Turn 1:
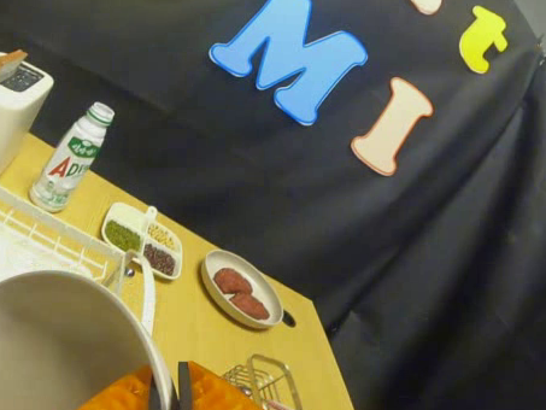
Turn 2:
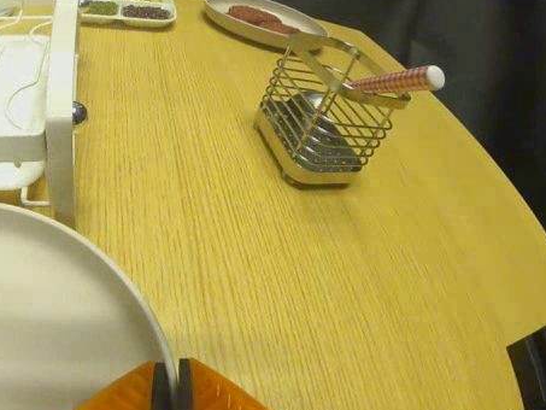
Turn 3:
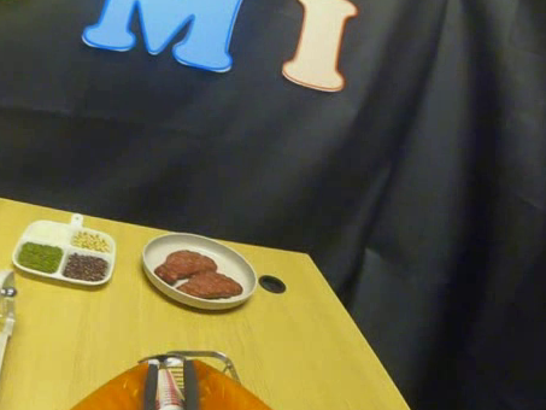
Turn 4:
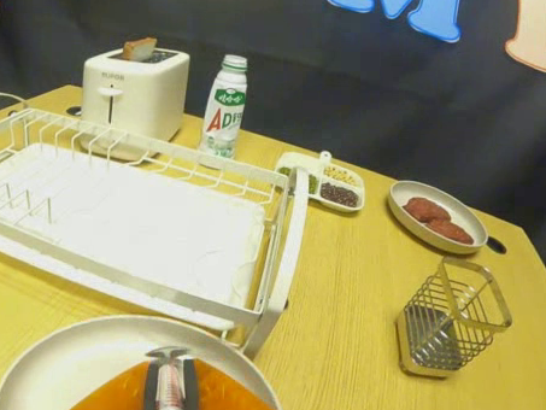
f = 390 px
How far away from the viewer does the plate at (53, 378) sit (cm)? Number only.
22
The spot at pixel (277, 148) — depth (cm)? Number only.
77
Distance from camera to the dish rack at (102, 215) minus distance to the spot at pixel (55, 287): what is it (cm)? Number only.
10
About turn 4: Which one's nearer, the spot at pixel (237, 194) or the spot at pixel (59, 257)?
spot at pixel (59, 257)
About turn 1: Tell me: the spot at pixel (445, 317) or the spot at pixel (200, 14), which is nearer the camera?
spot at pixel (200, 14)
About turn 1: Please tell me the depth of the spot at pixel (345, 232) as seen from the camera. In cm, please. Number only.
116
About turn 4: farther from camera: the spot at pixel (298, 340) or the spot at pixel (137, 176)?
spot at pixel (137, 176)
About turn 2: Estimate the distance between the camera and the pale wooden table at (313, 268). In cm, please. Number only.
25
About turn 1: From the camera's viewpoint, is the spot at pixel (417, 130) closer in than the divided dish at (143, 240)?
no
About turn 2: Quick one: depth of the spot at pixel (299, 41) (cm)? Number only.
27
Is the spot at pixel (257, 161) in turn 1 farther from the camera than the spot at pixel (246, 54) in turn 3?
yes
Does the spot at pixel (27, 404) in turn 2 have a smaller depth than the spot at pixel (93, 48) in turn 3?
yes
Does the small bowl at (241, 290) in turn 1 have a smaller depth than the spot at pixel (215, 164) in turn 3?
yes
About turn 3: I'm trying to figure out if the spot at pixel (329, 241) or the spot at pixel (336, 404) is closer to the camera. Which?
spot at pixel (336, 404)
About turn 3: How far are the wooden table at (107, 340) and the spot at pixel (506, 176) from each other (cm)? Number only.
92
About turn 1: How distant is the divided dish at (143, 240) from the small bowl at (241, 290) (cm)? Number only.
22
